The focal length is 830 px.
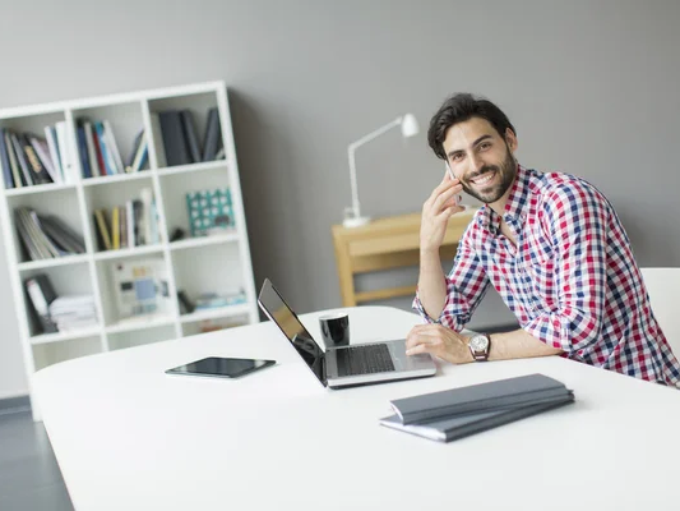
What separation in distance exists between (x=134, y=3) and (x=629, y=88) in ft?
9.08

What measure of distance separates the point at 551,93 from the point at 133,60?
7.53 feet

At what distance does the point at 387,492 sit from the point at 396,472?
0.22ft

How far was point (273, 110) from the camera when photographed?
4.51 meters

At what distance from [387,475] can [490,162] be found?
3.46 feet

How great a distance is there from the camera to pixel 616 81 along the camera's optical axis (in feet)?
15.3

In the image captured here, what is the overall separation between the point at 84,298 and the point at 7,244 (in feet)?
1.50

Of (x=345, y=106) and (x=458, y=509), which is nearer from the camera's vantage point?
(x=458, y=509)

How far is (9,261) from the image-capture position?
162 inches

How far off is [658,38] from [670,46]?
0.08m

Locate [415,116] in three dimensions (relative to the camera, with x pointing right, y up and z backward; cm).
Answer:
(42, 77, -459)

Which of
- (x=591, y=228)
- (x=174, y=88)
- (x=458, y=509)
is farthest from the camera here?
(x=174, y=88)

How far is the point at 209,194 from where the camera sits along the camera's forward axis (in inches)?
173

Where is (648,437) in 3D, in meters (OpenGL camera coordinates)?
(0.44, -0.26, -1.17)

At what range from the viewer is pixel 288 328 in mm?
1769

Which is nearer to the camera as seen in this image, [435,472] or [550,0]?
[435,472]

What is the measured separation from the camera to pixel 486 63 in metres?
4.59

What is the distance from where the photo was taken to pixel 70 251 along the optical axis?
4.26 metres

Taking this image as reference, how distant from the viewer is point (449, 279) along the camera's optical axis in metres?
2.15

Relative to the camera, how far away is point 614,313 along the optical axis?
1859 mm

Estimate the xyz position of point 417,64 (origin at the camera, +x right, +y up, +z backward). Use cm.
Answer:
(43, 105, -456)

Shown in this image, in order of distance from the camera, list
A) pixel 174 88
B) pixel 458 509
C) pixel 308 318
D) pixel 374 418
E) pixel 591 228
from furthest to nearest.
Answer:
pixel 174 88 → pixel 308 318 → pixel 591 228 → pixel 374 418 → pixel 458 509

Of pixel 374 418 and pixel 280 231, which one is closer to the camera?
pixel 374 418
